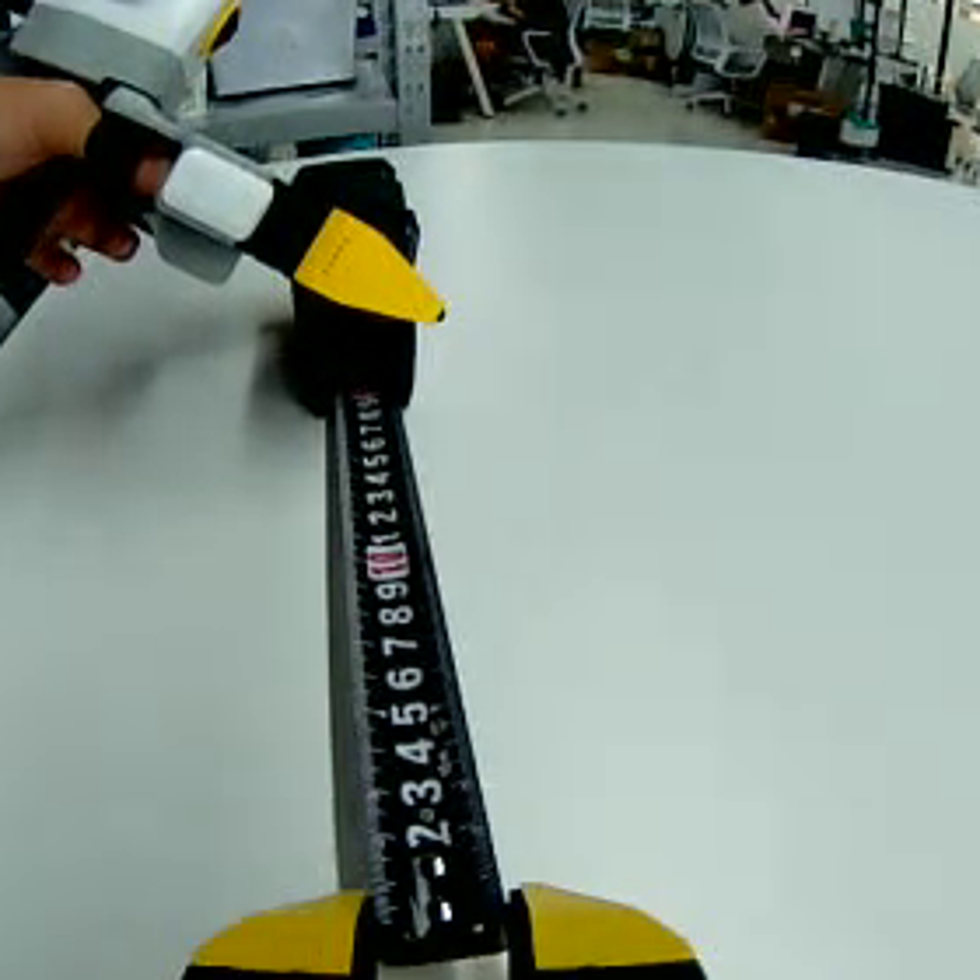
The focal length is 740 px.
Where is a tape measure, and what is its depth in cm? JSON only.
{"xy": [411, 764], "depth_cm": 14.0}
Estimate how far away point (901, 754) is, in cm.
16.3
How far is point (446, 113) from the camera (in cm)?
377.7
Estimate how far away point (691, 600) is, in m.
0.205
